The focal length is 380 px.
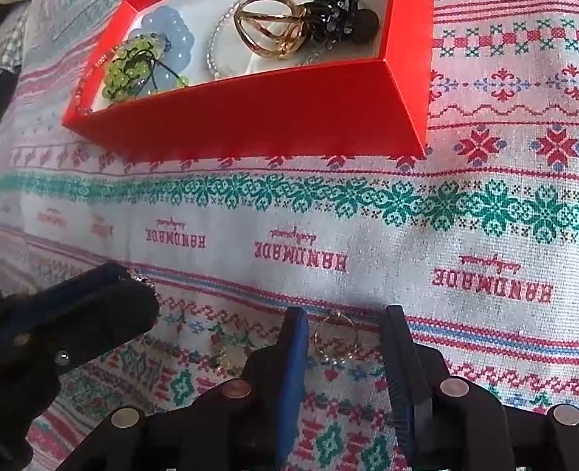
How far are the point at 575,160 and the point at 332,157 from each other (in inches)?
3.63

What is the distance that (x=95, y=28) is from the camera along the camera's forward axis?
0.943 ft

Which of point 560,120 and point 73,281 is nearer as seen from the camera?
point 560,120

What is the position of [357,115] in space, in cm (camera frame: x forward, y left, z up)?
(11.3, -2.1, 3.8)

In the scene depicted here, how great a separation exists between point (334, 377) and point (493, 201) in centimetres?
8.1

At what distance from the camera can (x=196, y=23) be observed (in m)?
0.163

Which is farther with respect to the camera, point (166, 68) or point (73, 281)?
point (166, 68)

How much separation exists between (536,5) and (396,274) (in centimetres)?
13.4

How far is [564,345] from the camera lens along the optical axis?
92mm

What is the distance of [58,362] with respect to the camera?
0.090m

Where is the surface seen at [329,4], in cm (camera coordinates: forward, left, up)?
(10.5, -1.1, 7.5)

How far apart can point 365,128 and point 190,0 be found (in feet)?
0.431

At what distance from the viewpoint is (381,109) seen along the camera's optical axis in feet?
0.349

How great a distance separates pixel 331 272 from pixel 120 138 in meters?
0.130

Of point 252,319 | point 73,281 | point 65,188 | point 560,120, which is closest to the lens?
point 560,120

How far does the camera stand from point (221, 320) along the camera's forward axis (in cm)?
15.6

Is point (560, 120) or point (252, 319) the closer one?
point (560, 120)

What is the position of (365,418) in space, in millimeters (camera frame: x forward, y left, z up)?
(113, -23, -61)

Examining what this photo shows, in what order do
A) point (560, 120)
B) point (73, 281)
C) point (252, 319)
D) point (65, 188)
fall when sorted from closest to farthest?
point (560, 120) < point (73, 281) < point (252, 319) < point (65, 188)

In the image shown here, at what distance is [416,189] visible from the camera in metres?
0.127

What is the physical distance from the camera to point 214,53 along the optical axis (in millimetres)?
149

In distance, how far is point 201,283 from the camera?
16.5cm

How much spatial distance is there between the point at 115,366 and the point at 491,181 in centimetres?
19.7
